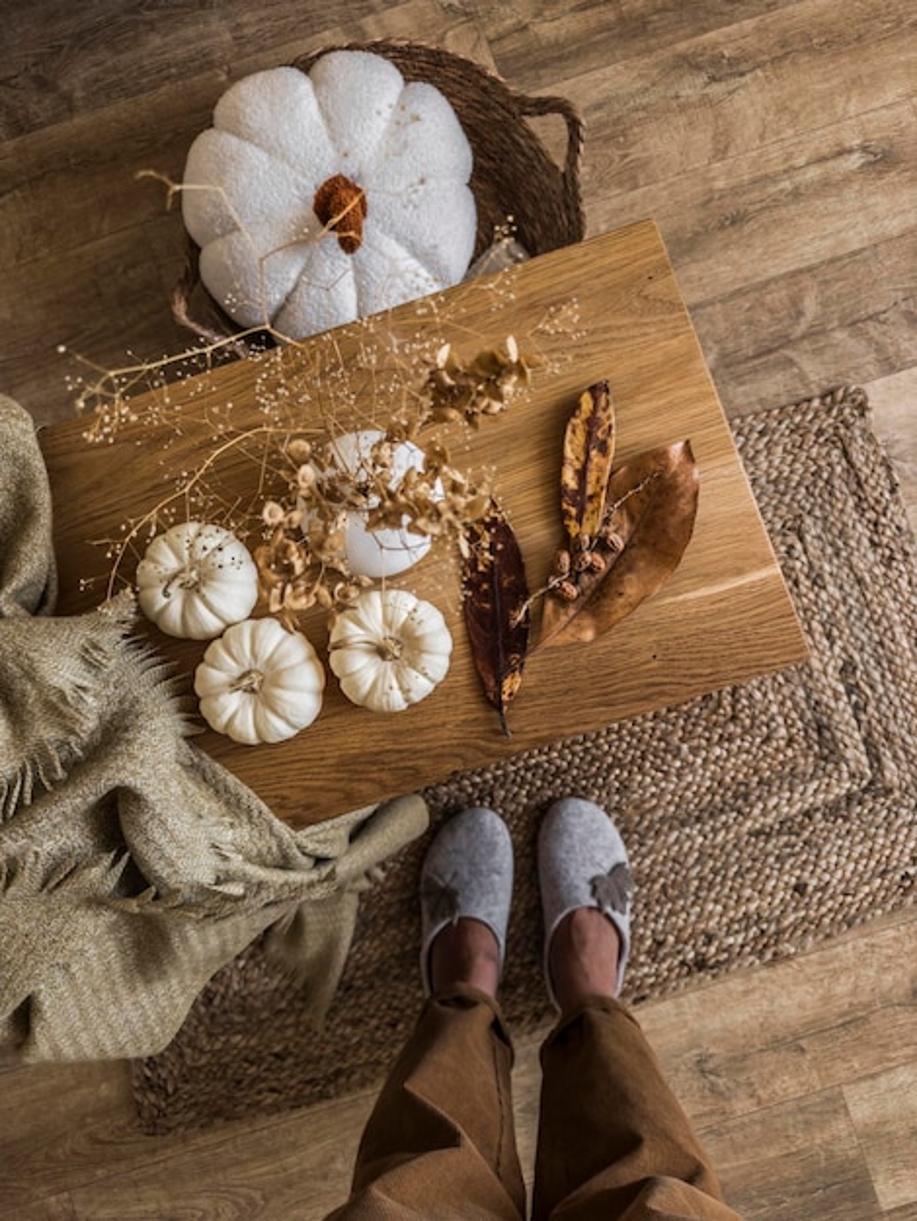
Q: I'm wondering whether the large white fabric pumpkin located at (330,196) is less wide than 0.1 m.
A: No.
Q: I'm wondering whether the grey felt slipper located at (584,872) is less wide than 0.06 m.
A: No.
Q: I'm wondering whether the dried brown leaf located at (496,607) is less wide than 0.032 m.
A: No.
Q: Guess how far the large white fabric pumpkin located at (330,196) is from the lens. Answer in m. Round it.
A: Roughly 1.7 m from the viewpoint.
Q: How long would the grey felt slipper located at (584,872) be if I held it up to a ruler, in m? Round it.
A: 0.2 m.
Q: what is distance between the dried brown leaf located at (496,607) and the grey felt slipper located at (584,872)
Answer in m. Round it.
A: Around 0.4 m.
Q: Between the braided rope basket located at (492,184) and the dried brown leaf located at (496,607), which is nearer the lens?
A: That's the dried brown leaf.
